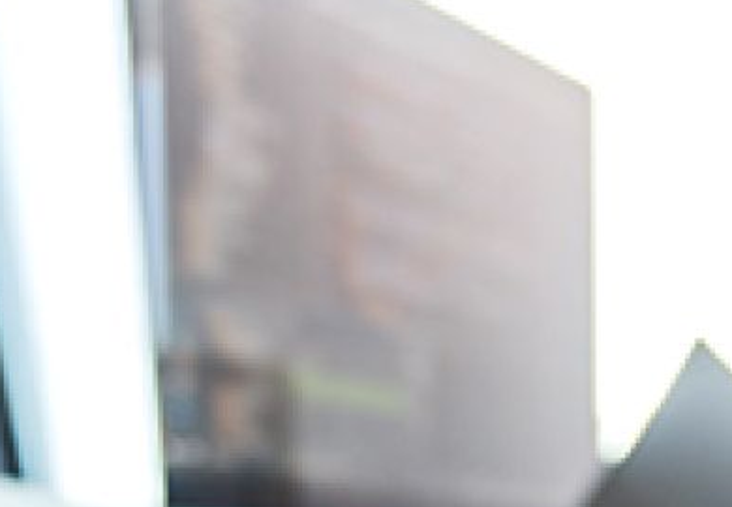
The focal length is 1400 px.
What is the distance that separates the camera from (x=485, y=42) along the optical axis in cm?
92

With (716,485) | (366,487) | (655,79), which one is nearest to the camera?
(716,485)

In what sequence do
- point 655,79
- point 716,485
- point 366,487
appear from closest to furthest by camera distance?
point 716,485
point 366,487
point 655,79

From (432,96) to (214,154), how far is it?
198 mm

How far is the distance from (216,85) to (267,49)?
0.05 metres

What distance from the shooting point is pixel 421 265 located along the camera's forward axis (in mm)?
850

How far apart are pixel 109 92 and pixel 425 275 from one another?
239 millimetres

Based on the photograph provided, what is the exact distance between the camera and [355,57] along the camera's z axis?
0.81m

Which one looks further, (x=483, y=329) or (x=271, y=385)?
(x=483, y=329)

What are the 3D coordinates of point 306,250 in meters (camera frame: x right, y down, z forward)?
(-0.03, 0.00, 0.77)

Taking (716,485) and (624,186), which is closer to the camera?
(716,485)

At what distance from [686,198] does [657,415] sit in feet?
1.07

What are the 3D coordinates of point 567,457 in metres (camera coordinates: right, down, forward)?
(0.14, 0.14, 0.95)

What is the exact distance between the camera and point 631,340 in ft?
3.02

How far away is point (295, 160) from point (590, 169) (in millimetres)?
306

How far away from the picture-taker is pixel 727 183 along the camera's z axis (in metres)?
1.08

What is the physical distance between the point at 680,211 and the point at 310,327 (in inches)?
11.9

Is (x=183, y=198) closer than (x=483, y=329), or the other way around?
(x=183, y=198)

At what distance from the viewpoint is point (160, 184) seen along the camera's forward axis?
70 cm

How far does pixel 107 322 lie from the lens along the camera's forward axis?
87cm

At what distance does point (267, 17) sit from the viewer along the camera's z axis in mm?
754

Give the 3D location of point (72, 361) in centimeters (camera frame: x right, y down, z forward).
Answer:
(-16, 6, 79)

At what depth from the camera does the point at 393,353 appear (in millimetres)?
819
